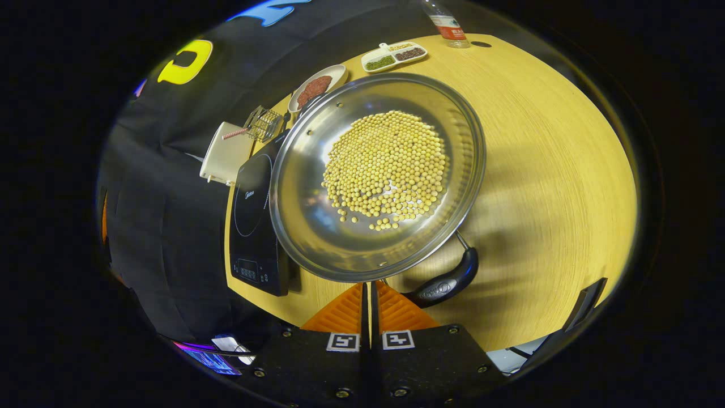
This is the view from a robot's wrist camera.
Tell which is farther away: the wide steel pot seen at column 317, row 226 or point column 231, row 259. point column 231, row 259
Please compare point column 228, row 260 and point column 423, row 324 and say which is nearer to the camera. point column 423, row 324
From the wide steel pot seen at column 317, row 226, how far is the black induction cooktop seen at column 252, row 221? 7.3 inches
